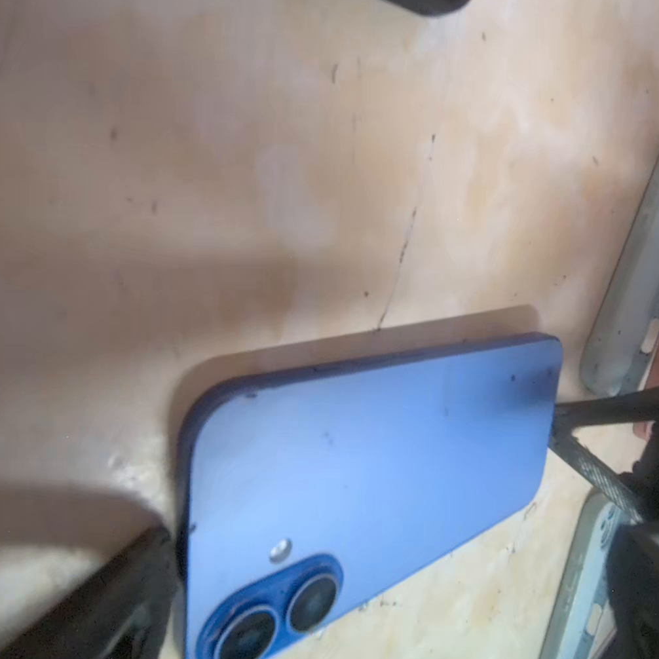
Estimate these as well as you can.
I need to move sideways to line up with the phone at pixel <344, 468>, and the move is 0.01 m left.
